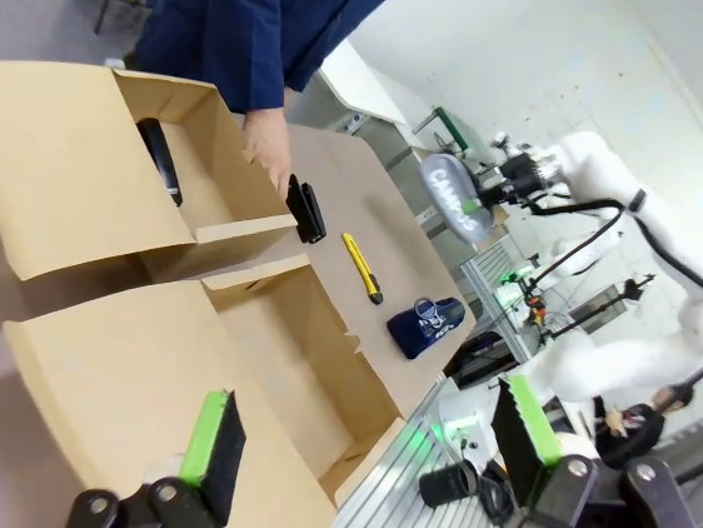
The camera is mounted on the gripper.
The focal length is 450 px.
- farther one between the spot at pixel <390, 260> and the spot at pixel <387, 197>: The spot at pixel <387, 197>
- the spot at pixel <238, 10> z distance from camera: 543 mm
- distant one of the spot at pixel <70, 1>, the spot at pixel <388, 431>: The spot at pixel <70, 1>
